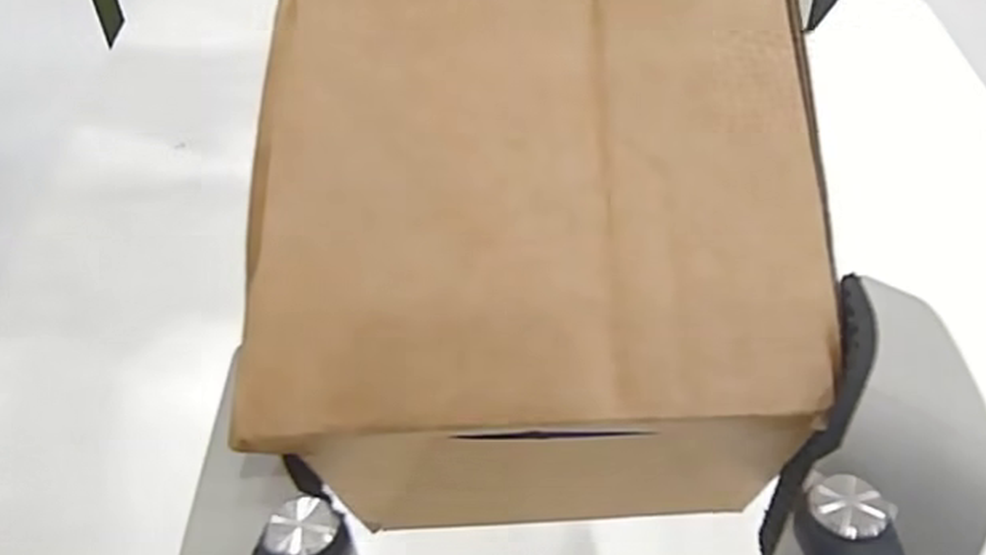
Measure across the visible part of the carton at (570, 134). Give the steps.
Real size ~ 7.5 cm
Edge pixels: (256, 153), (812, 121)
Size in the image = sqrt((812 - 256)**2 + (153 - 121)**2) = 557 px
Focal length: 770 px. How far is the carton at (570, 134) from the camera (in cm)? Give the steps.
Depth = focal length * real size / size in the image = 770 * 7.5 / 557 = 10.4 cm
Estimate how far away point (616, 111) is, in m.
0.099
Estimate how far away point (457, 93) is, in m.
0.100
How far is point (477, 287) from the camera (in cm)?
9.4
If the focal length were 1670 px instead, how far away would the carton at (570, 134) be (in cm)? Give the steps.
Depth = focal length * real size / size in the image = 1670 * 7.5 / 557 = 22.5 cm
